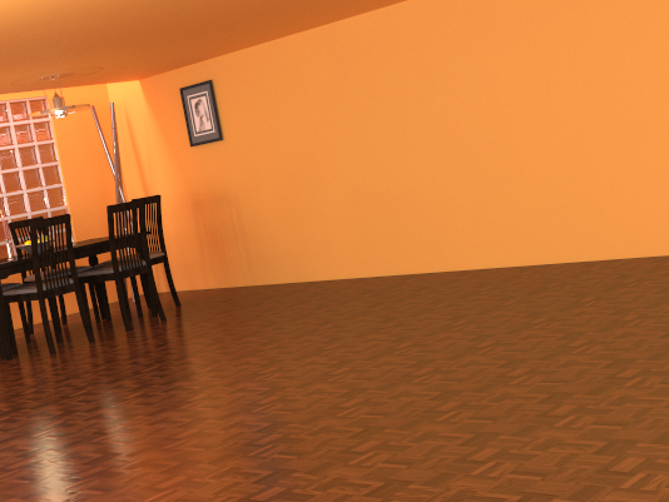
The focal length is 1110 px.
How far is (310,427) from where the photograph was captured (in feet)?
12.2

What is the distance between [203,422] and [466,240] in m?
3.23

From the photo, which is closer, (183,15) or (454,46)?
(183,15)

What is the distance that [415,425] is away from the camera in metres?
3.52

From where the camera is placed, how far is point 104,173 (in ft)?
29.2

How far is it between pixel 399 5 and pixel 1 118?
3.26 m

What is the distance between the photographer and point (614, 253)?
6.30 m

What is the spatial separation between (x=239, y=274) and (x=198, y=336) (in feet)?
7.08

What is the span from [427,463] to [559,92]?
3.70 metres

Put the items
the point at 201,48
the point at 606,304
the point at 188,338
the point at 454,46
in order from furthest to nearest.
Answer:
the point at 201,48
the point at 454,46
the point at 188,338
the point at 606,304

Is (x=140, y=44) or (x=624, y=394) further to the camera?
(x=140, y=44)

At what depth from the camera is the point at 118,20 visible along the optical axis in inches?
213

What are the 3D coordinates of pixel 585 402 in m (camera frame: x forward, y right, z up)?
(3.44, 0.75, -0.45)

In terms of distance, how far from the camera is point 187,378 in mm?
4979

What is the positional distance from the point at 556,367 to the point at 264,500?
4.51 feet

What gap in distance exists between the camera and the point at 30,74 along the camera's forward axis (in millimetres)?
6920

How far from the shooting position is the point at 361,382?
427cm

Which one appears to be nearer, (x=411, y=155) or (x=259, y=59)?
(x=411, y=155)

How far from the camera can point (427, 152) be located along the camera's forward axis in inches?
276

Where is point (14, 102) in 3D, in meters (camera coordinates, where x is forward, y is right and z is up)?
(8.34, -2.46, 1.14)

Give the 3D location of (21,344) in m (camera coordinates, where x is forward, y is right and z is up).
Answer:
(7.23, -2.06, -0.62)

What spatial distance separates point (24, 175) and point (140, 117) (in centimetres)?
105

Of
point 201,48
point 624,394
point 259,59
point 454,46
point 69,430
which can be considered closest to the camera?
point 624,394
